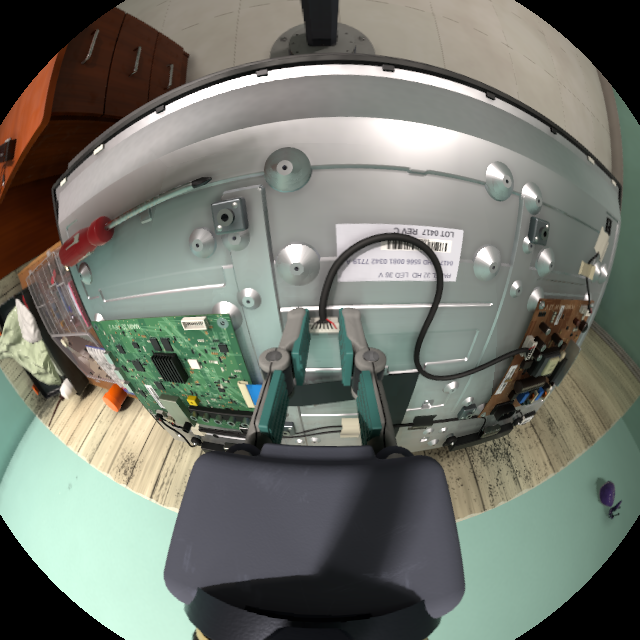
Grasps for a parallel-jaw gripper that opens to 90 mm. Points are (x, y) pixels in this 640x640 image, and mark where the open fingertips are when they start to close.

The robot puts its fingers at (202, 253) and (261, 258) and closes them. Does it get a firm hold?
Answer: No

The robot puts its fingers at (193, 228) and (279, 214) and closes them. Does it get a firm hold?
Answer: Yes

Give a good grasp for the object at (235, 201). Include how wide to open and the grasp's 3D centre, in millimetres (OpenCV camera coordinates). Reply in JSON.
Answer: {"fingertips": [[203, 230], [266, 220]], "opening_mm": 42, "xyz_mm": [-51, -56, 118]}

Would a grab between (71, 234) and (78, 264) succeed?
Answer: No

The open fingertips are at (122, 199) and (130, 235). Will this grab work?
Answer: Yes

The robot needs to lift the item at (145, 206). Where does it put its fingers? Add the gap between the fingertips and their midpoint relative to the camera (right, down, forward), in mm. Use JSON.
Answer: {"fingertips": [[97, 192], [112, 267]], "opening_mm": 65, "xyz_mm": [-172, -71, 110]}

